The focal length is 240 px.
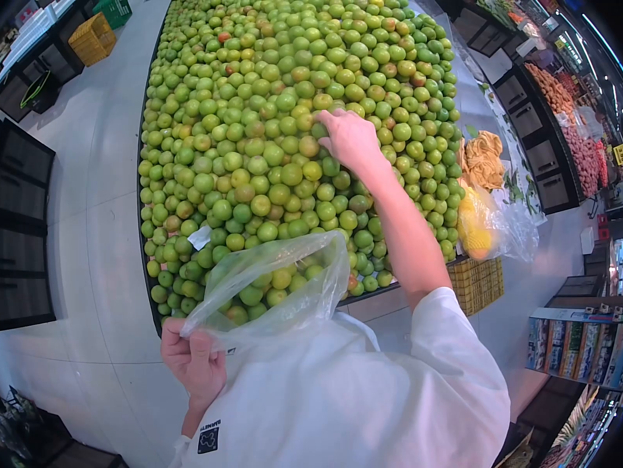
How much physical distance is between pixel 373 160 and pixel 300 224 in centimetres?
17.8

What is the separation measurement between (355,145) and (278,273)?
0.235 metres

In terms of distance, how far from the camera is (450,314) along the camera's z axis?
0.261 m

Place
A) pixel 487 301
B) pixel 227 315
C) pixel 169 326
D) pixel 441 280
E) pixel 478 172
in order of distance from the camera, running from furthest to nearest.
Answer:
pixel 487 301, pixel 478 172, pixel 227 315, pixel 441 280, pixel 169 326

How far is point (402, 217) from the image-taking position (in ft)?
1.073

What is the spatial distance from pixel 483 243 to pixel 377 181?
41.7 cm

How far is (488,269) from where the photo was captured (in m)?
1.059

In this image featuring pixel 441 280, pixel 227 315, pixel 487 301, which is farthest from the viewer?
pixel 487 301

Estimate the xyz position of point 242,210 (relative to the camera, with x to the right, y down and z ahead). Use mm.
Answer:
(-125, -44, 422)

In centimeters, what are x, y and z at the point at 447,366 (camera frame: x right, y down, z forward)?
(14.8, 13.9, 19.6)

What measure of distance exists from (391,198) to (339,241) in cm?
10.0

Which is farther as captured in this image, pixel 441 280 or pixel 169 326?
pixel 441 280

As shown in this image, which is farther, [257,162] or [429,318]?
[257,162]

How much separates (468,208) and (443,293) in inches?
15.20

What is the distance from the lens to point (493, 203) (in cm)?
45.6

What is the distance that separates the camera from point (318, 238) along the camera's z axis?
28.4cm

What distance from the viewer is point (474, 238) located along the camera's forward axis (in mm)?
530

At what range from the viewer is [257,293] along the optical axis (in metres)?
0.377

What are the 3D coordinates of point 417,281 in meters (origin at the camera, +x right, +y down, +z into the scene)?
(0.162, 0.072, 0.334)

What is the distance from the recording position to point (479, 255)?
52.6cm

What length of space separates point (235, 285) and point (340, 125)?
268 mm

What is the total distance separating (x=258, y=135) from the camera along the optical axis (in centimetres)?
42.6

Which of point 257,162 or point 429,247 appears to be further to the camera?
point 257,162
